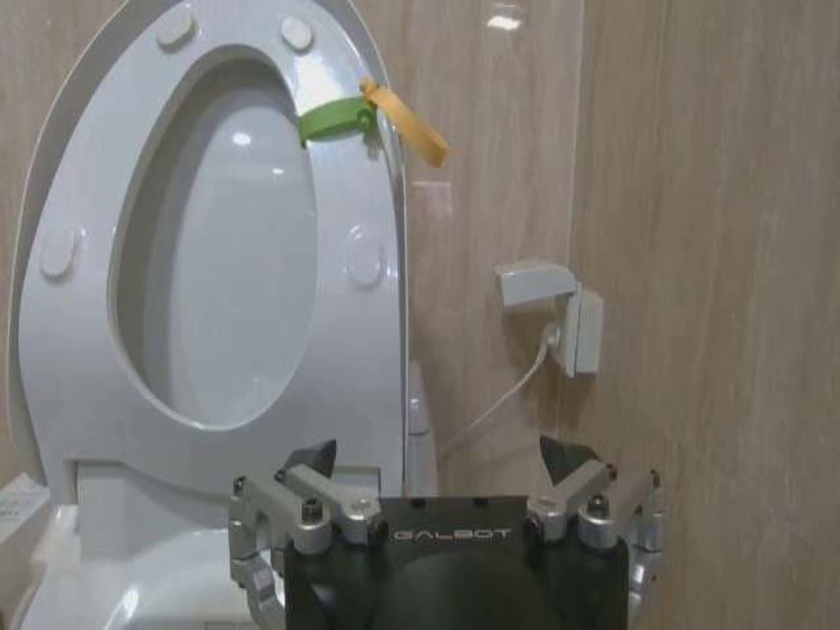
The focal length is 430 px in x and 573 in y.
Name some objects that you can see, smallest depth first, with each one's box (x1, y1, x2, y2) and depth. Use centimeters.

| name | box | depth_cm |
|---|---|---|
| orange strap | [361, 79, 450, 168] | 40.4 |
| green strap | [299, 97, 377, 146] | 43.2 |
| white toilet | [9, 0, 437, 630] | 48.1 |

